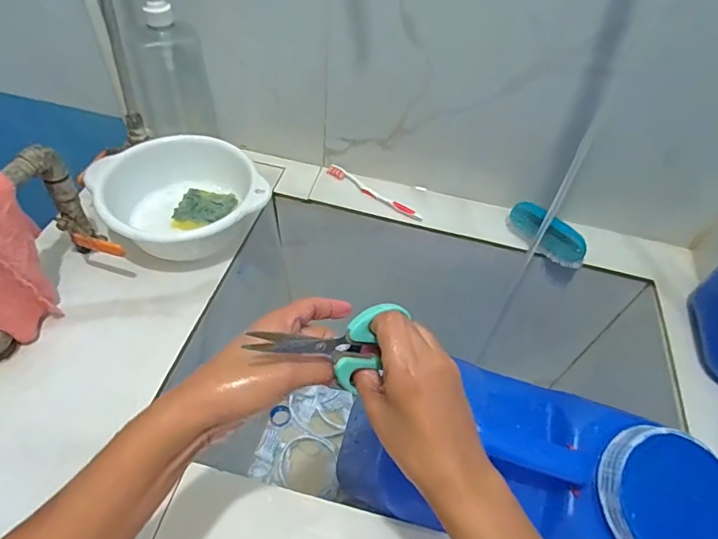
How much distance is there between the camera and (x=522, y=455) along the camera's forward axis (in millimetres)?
475

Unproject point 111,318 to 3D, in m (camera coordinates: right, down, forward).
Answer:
(-0.298, 0.059, 0.566)

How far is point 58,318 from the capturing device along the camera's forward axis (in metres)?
0.567

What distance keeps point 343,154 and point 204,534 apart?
0.552 m

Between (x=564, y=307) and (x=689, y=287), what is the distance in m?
0.170

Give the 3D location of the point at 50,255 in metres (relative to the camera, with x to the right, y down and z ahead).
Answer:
(-0.411, -0.018, 0.626)

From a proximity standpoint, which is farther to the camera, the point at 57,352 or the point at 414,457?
the point at 57,352

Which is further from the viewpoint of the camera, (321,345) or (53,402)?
(53,402)

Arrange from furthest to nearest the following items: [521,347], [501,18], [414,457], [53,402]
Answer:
1. [521,347]
2. [501,18]
3. [53,402]
4. [414,457]

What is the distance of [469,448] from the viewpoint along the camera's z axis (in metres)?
0.298

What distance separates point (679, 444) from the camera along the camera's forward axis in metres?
0.435

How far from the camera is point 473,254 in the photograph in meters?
0.760

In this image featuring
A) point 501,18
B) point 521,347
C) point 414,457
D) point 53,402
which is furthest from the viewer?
point 521,347

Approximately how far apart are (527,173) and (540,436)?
1.236 ft

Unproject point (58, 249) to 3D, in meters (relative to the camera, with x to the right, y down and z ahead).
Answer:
(-0.405, -0.027, 0.635)

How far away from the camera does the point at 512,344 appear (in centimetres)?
83.3

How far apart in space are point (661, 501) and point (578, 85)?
47.1 centimetres

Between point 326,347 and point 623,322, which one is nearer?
point 326,347

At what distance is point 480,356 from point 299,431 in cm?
37.9

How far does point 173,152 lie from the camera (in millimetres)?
668

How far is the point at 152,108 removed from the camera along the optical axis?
0.679 metres

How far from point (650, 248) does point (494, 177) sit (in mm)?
270

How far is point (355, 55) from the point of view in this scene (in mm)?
644
